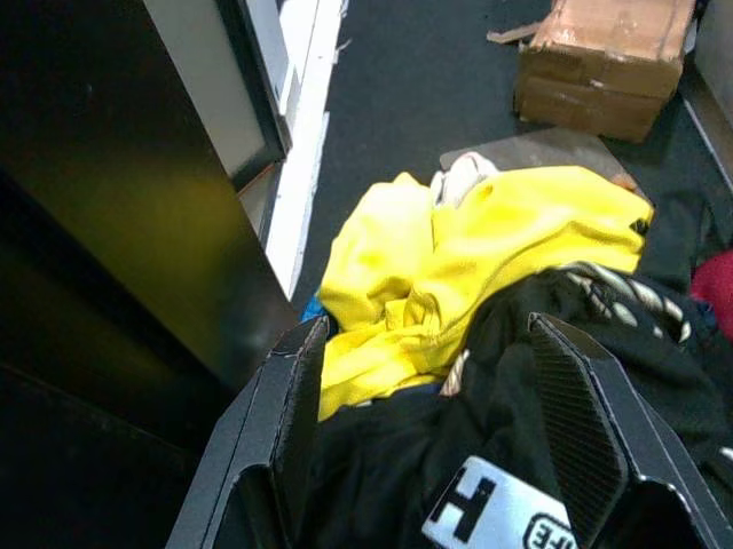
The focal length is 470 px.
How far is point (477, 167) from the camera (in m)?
0.31
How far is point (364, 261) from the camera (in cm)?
28.4
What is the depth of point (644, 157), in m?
0.95
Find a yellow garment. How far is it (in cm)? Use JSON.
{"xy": [482, 263], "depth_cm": 25.4}
